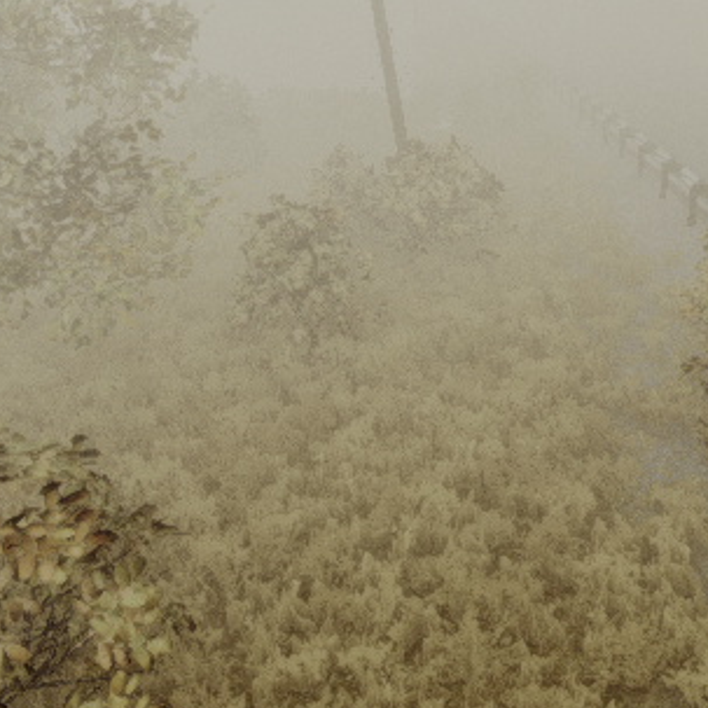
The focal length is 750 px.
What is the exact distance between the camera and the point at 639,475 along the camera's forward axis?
8.51 meters

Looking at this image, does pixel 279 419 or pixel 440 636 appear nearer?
pixel 440 636

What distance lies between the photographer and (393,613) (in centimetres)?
720

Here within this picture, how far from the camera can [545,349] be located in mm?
11420

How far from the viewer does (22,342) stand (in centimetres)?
1231

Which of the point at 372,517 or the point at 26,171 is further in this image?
the point at 26,171

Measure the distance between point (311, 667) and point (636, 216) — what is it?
12.8 m

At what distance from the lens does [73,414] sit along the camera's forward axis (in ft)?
34.4

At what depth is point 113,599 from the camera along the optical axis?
5.55 meters

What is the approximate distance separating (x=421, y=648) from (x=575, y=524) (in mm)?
2081

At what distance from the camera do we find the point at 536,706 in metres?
6.09

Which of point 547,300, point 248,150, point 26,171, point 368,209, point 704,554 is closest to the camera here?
point 704,554

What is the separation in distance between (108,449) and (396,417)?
367cm

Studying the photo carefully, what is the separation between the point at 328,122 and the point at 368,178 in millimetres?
12368

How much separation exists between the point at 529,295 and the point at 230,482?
641cm

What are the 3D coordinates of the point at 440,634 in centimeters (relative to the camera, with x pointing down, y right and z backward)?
(234, 74, -664)

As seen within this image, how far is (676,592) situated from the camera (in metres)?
6.99

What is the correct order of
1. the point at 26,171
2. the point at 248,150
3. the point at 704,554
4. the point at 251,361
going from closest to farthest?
the point at 704,554
the point at 26,171
the point at 251,361
the point at 248,150

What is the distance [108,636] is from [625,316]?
8.89 meters

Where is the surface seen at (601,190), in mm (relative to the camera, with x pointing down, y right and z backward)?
(-4131, 6171, -18099)

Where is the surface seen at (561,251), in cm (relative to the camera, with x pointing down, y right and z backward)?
(-203, 400, -1411)

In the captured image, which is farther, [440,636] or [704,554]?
[704,554]
